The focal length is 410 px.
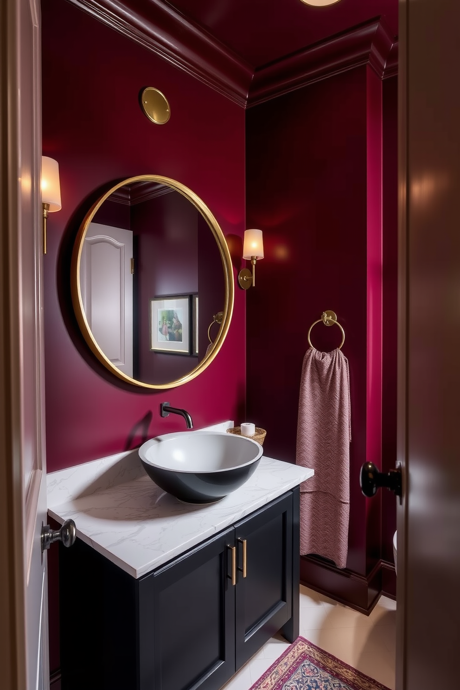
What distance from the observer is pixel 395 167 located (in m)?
2.00

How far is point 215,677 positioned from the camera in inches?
53.2

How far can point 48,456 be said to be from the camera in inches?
55.6

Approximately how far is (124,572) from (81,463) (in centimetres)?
49

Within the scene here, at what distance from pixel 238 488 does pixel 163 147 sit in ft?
4.83

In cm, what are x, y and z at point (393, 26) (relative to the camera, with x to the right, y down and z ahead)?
(72, -141, 181)

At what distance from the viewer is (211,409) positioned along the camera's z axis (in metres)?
2.07

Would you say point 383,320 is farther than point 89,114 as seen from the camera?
Yes

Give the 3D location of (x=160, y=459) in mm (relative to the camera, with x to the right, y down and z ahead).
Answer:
(-277, 455, 1624)

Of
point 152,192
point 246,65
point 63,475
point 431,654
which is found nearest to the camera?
point 431,654

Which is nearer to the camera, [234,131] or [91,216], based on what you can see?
[91,216]

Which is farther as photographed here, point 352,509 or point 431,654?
point 352,509

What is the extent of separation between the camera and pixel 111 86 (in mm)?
1585

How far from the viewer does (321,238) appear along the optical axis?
6.68 ft

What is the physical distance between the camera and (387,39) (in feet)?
6.06

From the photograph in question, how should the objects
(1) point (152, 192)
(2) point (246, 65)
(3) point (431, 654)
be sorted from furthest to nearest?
1. (2) point (246, 65)
2. (1) point (152, 192)
3. (3) point (431, 654)

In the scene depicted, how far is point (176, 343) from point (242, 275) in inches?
24.8

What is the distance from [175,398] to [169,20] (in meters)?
1.60

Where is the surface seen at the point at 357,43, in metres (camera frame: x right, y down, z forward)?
(0.57, -1.35, 1.83)

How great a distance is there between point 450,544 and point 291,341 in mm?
1750

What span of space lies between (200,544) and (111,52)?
5.97ft

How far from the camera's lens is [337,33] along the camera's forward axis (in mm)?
1824

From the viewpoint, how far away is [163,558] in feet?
3.66
